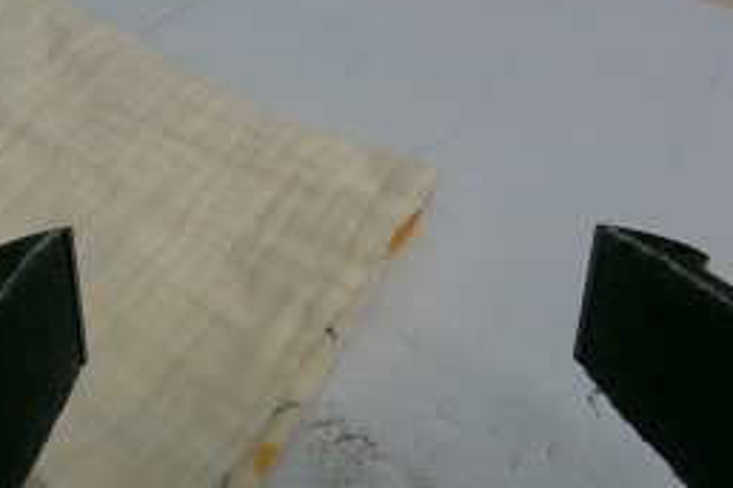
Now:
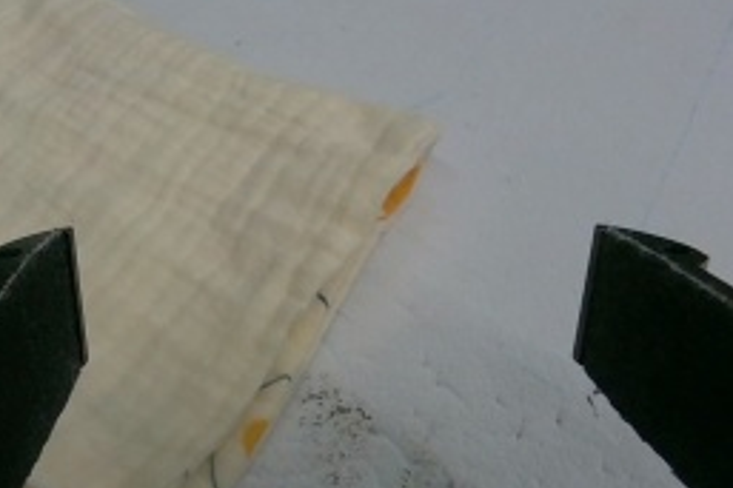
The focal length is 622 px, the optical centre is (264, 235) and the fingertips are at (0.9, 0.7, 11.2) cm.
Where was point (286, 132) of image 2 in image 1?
[298, 173]
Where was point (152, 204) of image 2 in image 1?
[171, 237]
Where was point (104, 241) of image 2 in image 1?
[124, 270]
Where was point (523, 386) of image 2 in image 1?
[516, 419]
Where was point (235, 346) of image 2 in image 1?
[249, 374]
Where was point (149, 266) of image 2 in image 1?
[168, 296]
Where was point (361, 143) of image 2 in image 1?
[369, 185]
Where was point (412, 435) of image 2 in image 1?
[413, 462]
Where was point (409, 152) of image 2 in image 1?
[413, 196]
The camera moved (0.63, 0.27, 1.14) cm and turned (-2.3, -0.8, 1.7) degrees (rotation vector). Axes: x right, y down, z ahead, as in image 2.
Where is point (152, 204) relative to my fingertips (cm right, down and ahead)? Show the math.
In image 1: (171, 237)
Lens distortion: small
With the camera's turn undone = (171, 237) rotated by (2.3, 0.8, -1.7) degrees = (180, 215)
Shift in x = 180 - 152 = 28 px
Pixels from centre = 180 - 264 = -84 px
Depth = (focal length * move right - pixels from centre * move ahead) / shift = (622 * 0.63 - (-84) * 1.14) / 28 = (391.86 - (-95.76)) / 28 = 487.62 / 28 = 17.4 cm
Right of the camera = (x - centre x) * depth / focal length = (152 - 264) * 17.4 / 622 = -3.1 cm
Down from the camera = (y - centre y) * depth / focal length = (204 - 235) * 17.4 / 622 = -0.9 cm
From the fingertips = (right, down, depth) - fingertips = (-3.1, -0.9, 17.4) - (0.9, 0.7, 11.2) = (-4.0, -1.6, 6.2) cm
Between the fingers? no
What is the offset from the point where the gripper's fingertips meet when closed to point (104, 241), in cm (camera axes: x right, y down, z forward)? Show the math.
In image 1: (124, 270)
Lens distortion: small
With the camera's turn undone = (124, 270) rotated by (2.3, 0.8, -1.7) degrees = (134, 249)
Shift in x = 134 - 104 = 30 px
Pixels from centre = 134 - 264 = -130 px
Depth = (focal length * move right - pixels from centre * move ahead) / shift = (622 * 0.63 - (-130) * 1.14) / 30 = (391.86 - (-148.2)) / 30 = 540.06 / 30 = 18.0 cm
Right of the camera = (x - centre x) * depth / focal length = (104 - 264) * 18.0 / 622 = -4.6 cm
Down from the camera = (y - centre y) * depth / focal length = (241 - 235) * 18.0 / 622 = 0.2 cm
From the fingertips = (right, down, depth) - fingertips = (-4.6, 0.2, 18.0) - (0.9, 0.7, 11.2) = (-5.5, -0.5, 6.8) cm
Between the fingers? no
